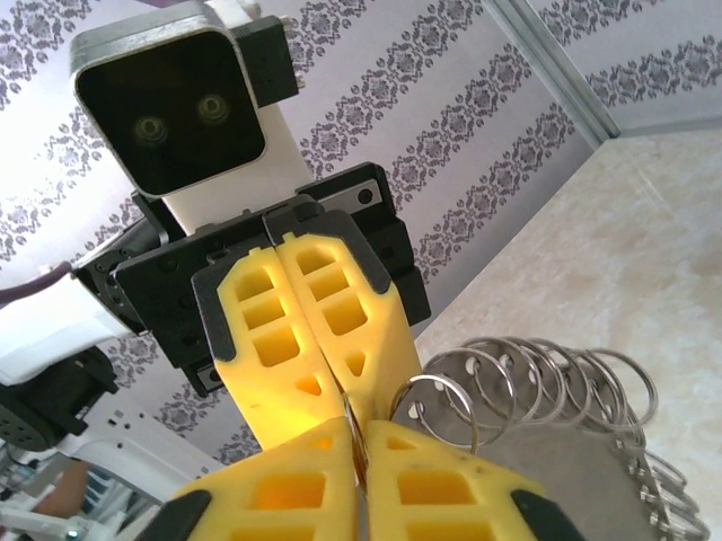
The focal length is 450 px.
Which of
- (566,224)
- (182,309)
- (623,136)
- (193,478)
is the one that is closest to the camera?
(182,309)

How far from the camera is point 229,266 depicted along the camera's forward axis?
5.23 inches

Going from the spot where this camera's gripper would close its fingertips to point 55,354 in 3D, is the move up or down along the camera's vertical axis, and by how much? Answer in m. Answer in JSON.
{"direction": "down", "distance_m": 0.025}

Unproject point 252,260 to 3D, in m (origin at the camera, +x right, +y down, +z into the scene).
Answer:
(-0.032, -0.004, 0.131)

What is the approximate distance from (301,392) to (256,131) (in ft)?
0.267

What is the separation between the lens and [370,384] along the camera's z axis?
0.328 feet

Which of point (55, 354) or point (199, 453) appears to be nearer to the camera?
point (55, 354)

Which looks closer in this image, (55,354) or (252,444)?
(55,354)

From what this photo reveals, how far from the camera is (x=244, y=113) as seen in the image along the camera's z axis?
13.1 centimetres

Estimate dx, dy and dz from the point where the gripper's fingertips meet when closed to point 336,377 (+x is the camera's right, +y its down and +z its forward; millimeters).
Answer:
(-6, -12, 9)

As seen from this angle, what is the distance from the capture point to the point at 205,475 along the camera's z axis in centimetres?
46.6

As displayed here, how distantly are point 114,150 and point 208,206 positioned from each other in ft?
0.111

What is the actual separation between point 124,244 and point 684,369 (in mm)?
452

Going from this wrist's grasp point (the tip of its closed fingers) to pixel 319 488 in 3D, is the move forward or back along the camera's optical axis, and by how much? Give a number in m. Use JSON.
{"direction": "back", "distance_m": 0.022}

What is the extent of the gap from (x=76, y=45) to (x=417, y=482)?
132mm

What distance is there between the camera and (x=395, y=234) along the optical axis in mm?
176

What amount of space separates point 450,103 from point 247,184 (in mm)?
689

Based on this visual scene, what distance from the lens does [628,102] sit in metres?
0.713

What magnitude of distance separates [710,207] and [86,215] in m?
0.848

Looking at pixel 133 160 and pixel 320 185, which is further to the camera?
pixel 320 185

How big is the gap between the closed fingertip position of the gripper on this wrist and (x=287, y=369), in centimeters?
2.6

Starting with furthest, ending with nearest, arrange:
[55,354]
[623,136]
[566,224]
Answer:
[623,136] → [566,224] → [55,354]

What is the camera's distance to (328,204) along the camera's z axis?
0.169 metres

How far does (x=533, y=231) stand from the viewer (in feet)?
2.423

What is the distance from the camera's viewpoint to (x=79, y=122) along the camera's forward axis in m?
0.662

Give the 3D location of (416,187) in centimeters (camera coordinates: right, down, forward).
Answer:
(9.8, -15.4, 78.1)

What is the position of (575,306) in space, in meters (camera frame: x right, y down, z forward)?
(0.263, 0.038, 0.541)
